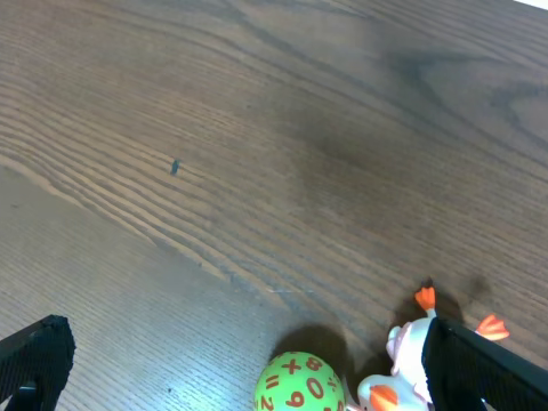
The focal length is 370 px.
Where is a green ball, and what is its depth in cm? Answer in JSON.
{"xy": [298, 386], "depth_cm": 25.1}
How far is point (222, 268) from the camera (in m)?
0.331
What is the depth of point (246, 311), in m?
0.321
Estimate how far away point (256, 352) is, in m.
0.313
